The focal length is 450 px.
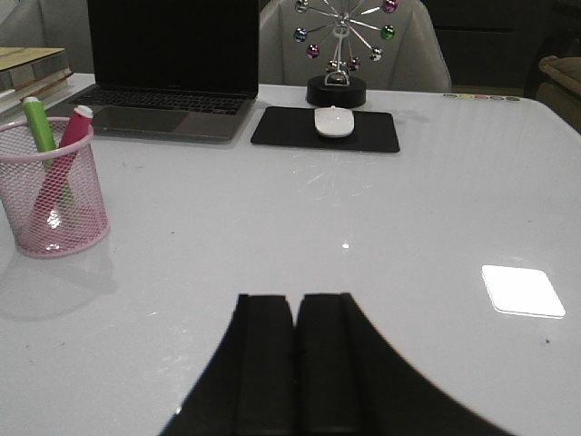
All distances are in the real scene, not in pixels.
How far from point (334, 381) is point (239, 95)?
735 millimetres

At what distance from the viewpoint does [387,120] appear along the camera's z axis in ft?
2.329

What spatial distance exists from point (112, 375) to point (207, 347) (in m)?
0.063

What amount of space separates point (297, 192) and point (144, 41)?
461 millimetres

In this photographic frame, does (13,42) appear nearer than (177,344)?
No

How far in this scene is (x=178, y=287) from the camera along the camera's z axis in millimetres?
367

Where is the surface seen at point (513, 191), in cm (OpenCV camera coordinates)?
(26.0, -1.9, 51.9)

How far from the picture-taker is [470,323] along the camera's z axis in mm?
338

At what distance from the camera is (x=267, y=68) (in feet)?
3.293

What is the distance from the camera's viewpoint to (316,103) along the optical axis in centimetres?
77.0

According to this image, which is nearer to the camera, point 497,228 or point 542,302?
point 542,302

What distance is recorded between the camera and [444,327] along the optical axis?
33.5 cm

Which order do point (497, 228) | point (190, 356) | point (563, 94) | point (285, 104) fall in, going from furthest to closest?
point (563, 94)
point (285, 104)
point (497, 228)
point (190, 356)

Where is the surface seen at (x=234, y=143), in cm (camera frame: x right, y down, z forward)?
(-7.4, -8.9, 62.2)

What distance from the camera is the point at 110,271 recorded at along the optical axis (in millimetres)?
383

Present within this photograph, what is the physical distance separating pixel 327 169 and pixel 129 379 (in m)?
0.346

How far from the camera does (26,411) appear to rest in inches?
10.63
